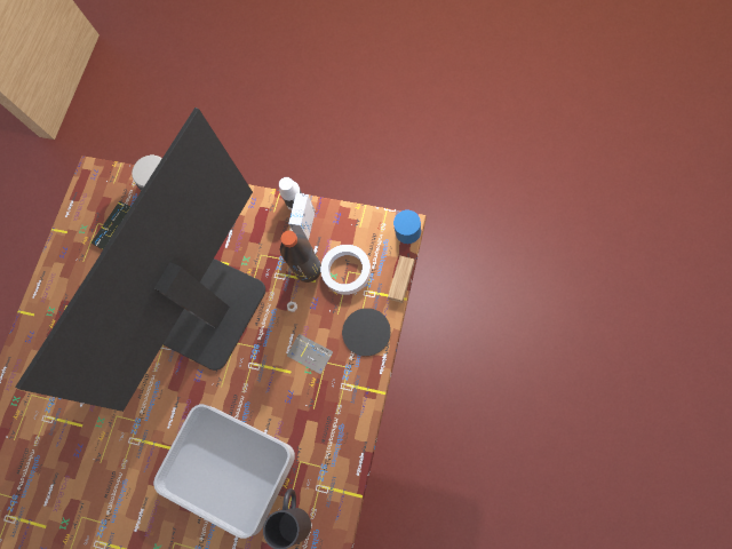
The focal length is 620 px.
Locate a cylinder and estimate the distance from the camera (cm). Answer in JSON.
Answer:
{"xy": [407, 227], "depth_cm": 133.1}

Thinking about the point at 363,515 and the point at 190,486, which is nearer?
the point at 190,486

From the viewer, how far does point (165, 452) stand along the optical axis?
1291mm

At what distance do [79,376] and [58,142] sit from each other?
1.96m

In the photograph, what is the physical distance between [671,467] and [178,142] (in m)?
1.82

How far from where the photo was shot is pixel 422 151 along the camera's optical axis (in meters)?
2.43

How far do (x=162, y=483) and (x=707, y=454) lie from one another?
1678mm

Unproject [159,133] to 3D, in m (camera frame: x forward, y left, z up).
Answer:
(2.593, 0.863, 0.590)

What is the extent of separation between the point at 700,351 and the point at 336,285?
1424 millimetres

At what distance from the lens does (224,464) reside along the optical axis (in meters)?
1.27

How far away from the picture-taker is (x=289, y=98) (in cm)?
257.5

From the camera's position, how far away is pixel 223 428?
1.29 m

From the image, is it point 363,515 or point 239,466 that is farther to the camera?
point 363,515

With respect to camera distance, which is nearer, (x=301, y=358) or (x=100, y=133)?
(x=301, y=358)

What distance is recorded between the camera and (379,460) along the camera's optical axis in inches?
82.15

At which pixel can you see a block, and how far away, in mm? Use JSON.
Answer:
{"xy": [400, 279], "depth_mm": 1331}

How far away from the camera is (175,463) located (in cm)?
127.8

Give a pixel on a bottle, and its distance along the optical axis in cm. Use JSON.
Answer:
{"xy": [300, 256], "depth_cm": 124.0}

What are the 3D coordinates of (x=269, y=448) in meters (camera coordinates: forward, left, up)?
(1.266, 0.198, -0.356)

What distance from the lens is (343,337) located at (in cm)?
132.1
